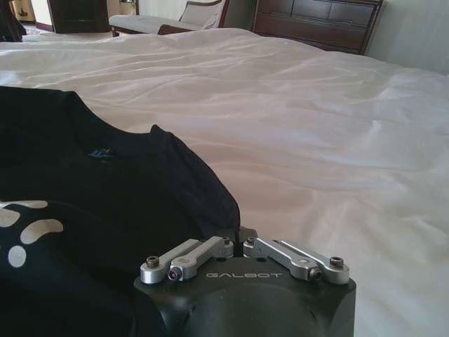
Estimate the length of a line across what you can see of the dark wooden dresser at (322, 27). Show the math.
Real span ≈ 112.0 cm
Endpoints: (253, 27), (373, 27)
Span in pixels = 373 − 253 = 120 px
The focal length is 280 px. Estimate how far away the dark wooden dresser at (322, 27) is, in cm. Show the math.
Distance = focal length × real span / span in pixels = 280 × 112.0 / 120 = 261.3 cm
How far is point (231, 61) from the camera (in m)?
0.797
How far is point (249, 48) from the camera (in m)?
1.002
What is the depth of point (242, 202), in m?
0.298
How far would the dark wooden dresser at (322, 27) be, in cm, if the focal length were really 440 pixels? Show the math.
Distance = focal length × real span / span in pixels = 440 × 112.0 / 120 = 410.7 cm
